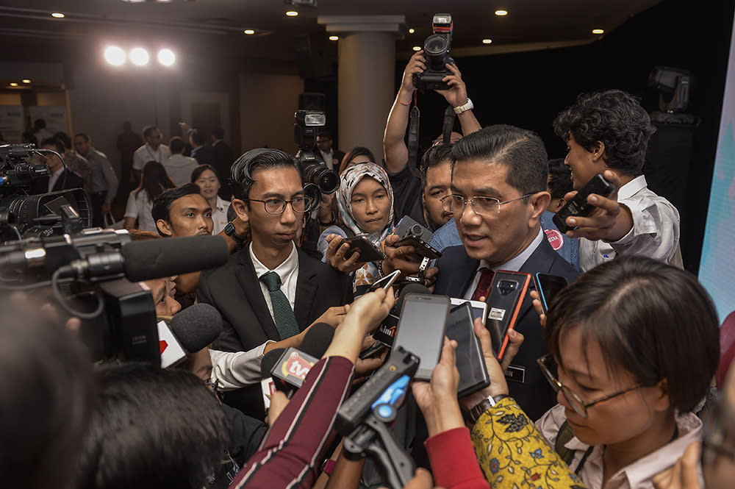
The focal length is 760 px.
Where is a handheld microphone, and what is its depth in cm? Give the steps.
Pixel: (301, 359)
Edge pixels: (277, 388), (328, 325)
Span in pixels = sqrt((328 - 277)^2 + (388 - 325)^2) = 81 px
Physical span ≈ 13.1 cm
Depth = focal length * physical span / span in pixels = 760 * 13.1 / 81 = 122.9 cm
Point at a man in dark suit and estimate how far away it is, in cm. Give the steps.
Pixel: (503, 238)
Edge pixels: (487, 128), (531, 417)
Span in pixels = sqrt((531 - 487)^2 + (417 - 128)^2) = 292 px
Physical span ≈ 57.9 cm
Depth = focal length * physical span / span in pixels = 760 * 57.9 / 292 = 150.7 cm
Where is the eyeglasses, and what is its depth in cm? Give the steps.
Pixel: (569, 393)
Edge pixels: (536, 361), (634, 390)
Span in pixels = sqrt((634 - 536)^2 + (390 - 361)^2) = 102 px
Physical span ≈ 15.1 cm
Depth = focal length * physical span / span in pixels = 760 * 15.1 / 102 = 112.5 cm
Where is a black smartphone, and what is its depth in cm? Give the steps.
Pixel: (467, 351)
Edge pixels: (459, 305), (475, 391)
Span in pixels = sqrt((475 - 459)^2 + (391 - 305)^2) = 87 px
Physical span ≈ 14.2 cm
Depth = focal length * physical span / span in pixels = 760 * 14.2 / 87 = 124.0 cm
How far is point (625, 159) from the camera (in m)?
2.05
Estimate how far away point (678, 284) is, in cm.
106.3
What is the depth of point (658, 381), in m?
1.06
